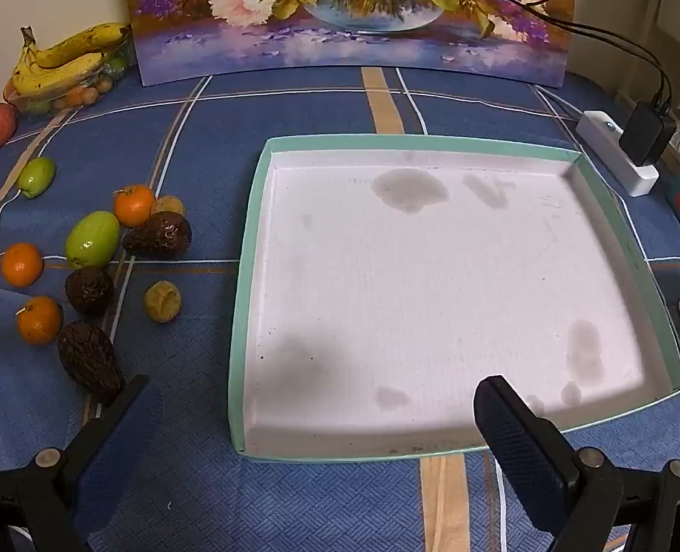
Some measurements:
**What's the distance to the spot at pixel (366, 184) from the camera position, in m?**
0.286 metres

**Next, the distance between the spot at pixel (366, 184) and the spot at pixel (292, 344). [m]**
0.142 metres

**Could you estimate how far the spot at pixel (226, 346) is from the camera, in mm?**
214 millimetres

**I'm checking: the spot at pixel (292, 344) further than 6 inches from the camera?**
yes

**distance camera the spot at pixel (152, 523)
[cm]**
14.9 centimetres

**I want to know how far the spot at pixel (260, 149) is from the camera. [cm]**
31.0 centimetres

